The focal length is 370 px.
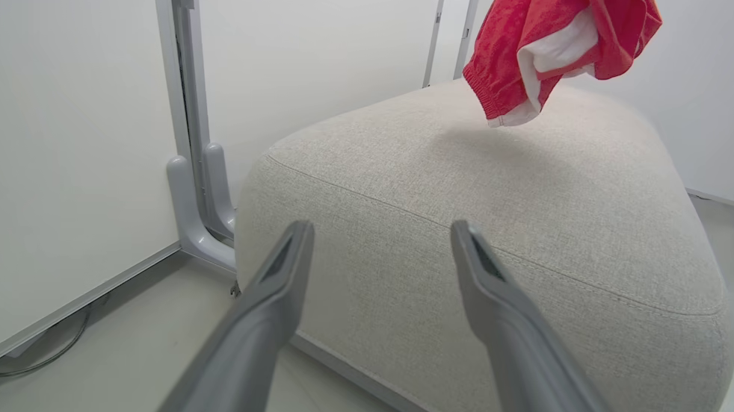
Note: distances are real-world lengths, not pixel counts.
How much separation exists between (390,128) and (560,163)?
8.79 inches

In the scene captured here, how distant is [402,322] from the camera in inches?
14.94

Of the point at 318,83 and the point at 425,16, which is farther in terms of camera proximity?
the point at 425,16

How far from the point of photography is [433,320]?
1.168ft

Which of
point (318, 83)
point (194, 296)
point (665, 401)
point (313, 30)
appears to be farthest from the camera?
point (318, 83)

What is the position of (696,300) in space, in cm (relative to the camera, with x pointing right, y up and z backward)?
(27.4, -7.9, -27.7)

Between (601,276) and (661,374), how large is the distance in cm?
8.7

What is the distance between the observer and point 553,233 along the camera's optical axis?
32.6 cm

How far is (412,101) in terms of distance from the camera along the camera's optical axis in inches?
25.37

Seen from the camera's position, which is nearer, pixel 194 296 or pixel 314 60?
pixel 194 296

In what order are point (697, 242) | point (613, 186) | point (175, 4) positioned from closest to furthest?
point (697, 242) → point (613, 186) → point (175, 4)

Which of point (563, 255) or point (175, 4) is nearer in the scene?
point (563, 255)

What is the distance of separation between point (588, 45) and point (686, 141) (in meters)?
1.20

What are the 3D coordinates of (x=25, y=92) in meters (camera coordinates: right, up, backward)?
(-0.392, 0.131, -0.426)

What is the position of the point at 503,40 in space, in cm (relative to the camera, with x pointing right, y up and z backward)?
(13.4, 16.4, -34.8)

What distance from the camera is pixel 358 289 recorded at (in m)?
0.40

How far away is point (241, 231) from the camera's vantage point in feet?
1.62

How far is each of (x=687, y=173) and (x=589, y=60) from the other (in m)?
1.25

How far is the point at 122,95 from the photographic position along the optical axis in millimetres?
526

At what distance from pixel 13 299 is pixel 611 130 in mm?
918

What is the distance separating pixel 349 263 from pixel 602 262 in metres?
0.24

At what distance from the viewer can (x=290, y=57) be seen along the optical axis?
793 mm

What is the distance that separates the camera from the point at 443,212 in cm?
35.7
